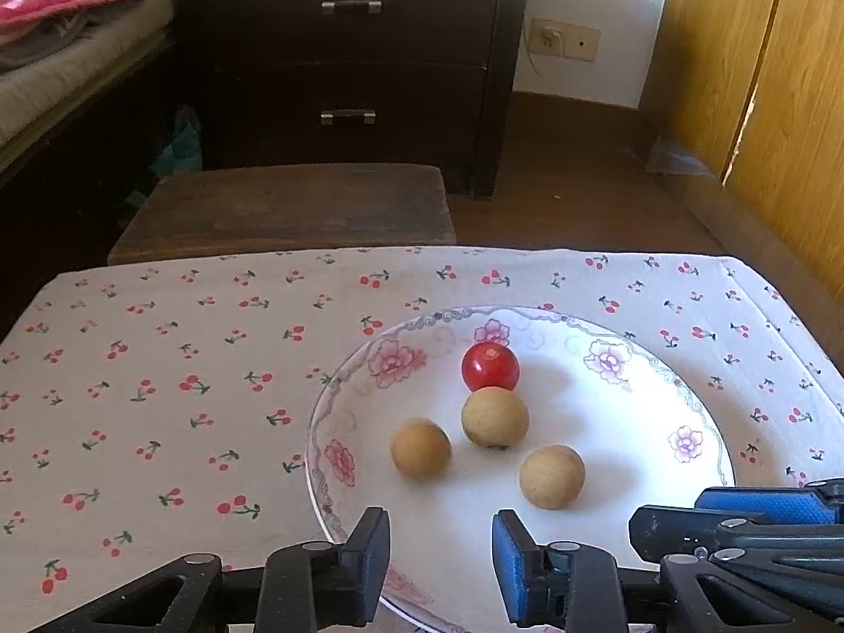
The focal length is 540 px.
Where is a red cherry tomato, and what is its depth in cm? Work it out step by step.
Location: (488, 363)
Opposite edges: (461, 367), (518, 365)
Span in the image = √((518 - 461)² + (367 - 365)²) = 57 px
Physical span ≈ 2.7 cm
Depth = focal length × physical span / span in the image = 540 × 2.7 / 57 = 25.6 cm
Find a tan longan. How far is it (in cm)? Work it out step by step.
Location: (496, 419)
Opposite edges: (461, 417), (528, 417)
Span in the image = 528 - 461 = 67 px
Physical span ≈ 3.0 cm
Depth = focal length × physical span / span in the image = 540 × 3.0 / 67 = 24.2 cm
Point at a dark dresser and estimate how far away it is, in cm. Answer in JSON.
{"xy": [375, 44], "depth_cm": 71.7}
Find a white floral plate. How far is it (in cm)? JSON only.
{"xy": [596, 393], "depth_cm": 27.0}
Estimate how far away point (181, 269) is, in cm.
34.0
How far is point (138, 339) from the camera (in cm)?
28.9
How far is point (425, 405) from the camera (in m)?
0.26
